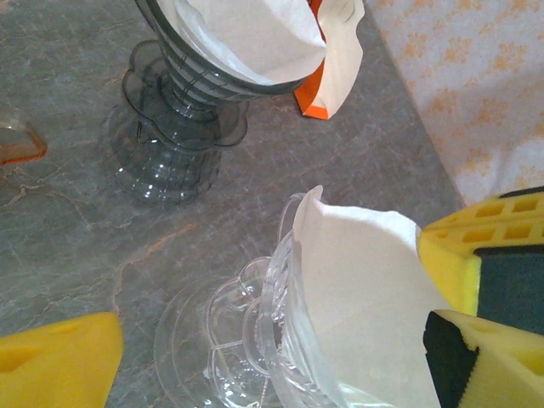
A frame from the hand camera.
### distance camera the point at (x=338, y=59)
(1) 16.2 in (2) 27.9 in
(1)

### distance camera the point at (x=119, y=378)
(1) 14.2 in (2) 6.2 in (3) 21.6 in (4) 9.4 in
(4)

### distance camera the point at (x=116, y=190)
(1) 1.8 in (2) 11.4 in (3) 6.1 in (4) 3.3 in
(2)

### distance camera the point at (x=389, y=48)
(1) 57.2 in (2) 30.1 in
(2)

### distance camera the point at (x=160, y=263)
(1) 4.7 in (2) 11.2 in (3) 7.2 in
(2)

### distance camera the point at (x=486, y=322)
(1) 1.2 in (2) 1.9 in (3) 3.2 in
(3)

